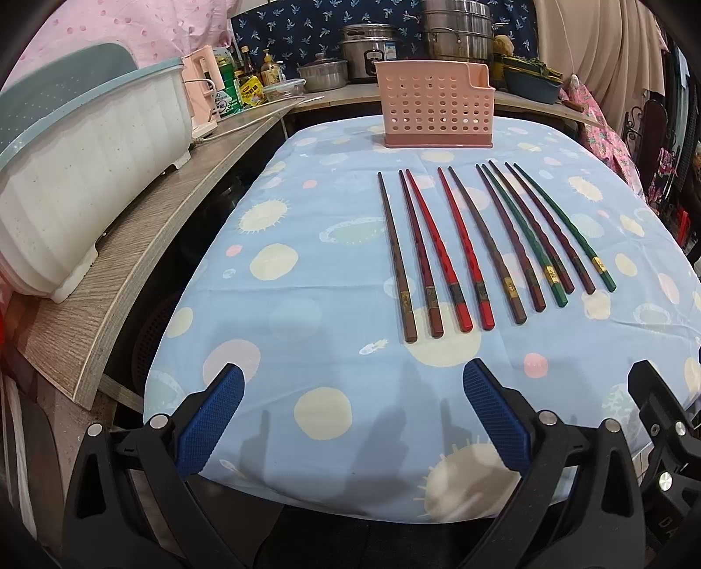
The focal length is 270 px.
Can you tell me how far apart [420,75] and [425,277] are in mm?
315

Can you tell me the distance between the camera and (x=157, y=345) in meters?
0.49

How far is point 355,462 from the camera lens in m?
0.13

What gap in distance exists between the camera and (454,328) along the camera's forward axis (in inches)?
6.89

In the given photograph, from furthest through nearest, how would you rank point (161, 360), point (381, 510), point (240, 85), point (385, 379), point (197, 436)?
1. point (240, 85)
2. point (161, 360)
3. point (385, 379)
4. point (381, 510)
5. point (197, 436)

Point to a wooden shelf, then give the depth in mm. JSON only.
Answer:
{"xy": [144, 244], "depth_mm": 199}

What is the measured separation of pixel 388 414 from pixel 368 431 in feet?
0.05

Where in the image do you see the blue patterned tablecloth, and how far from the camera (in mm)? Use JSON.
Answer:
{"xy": [306, 306], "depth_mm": 209}

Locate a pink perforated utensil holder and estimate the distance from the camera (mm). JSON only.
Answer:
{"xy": [436, 105], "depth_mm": 328}

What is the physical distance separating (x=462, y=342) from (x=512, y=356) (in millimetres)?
37

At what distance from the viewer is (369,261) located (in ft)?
0.76

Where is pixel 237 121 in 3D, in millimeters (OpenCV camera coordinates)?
(-278, -398, 527)

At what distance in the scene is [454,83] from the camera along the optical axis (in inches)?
11.66

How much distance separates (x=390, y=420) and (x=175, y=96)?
1.596 ft

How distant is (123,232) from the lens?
23.5 centimetres

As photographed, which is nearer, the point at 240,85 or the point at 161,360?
the point at 161,360

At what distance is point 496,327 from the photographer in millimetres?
169

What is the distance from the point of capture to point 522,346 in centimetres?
15.5

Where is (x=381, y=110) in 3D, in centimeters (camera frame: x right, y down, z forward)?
(8.6, -49.5, 65.3)

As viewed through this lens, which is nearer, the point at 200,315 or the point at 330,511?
the point at 330,511
